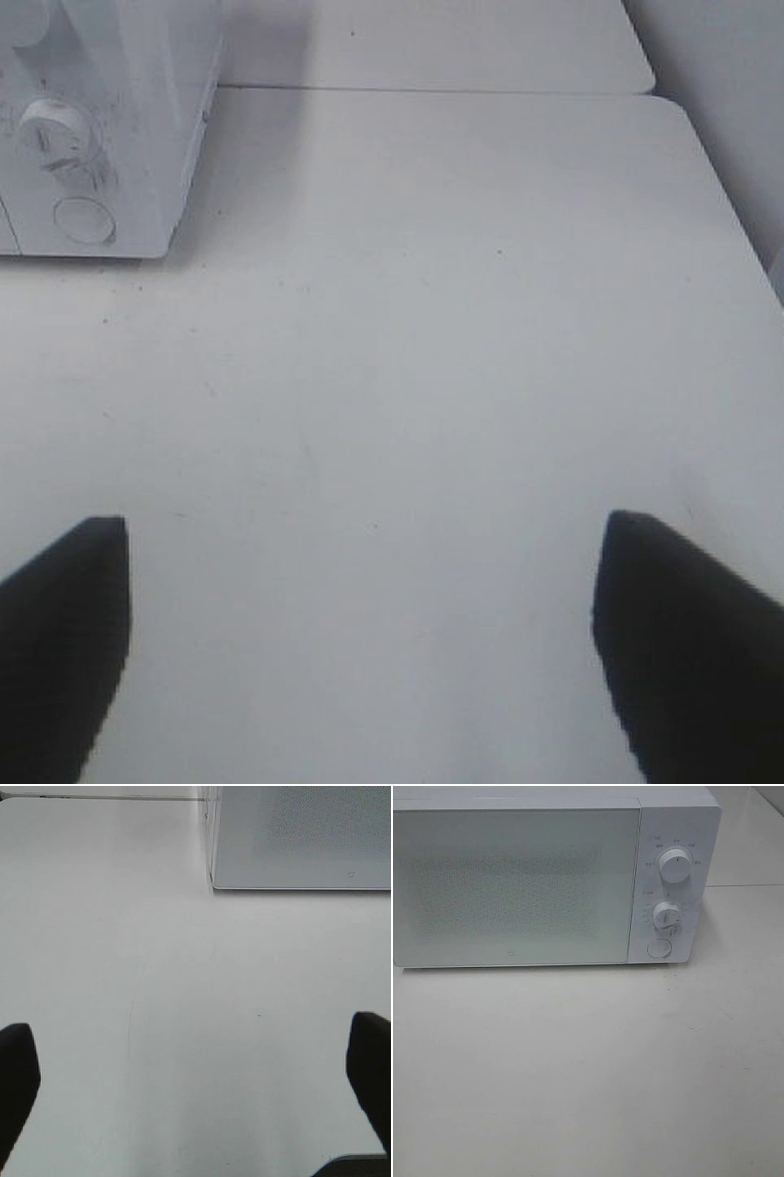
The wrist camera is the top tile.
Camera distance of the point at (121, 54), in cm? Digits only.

41.3

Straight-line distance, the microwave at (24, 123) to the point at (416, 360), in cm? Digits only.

25.2

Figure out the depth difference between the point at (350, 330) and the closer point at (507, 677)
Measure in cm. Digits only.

13.6

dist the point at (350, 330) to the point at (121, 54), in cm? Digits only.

19.9

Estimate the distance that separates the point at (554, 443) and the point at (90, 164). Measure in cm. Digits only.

30.7

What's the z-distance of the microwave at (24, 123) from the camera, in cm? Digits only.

42.4

